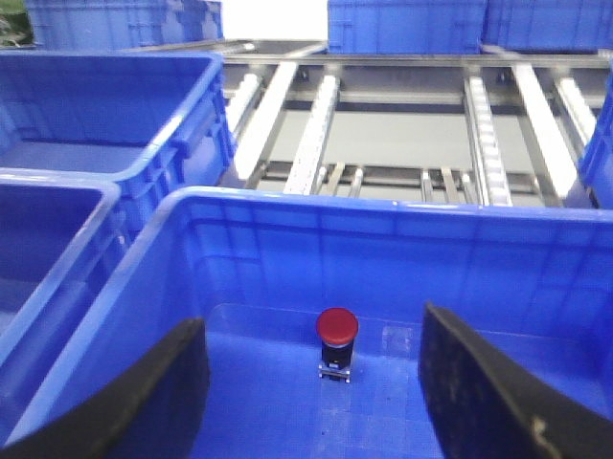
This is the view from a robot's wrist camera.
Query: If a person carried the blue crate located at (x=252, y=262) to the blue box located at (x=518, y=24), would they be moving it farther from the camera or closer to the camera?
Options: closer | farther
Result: farther
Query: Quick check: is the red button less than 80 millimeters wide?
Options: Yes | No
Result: Yes
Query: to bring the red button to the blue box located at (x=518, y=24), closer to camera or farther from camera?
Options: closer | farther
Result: farther
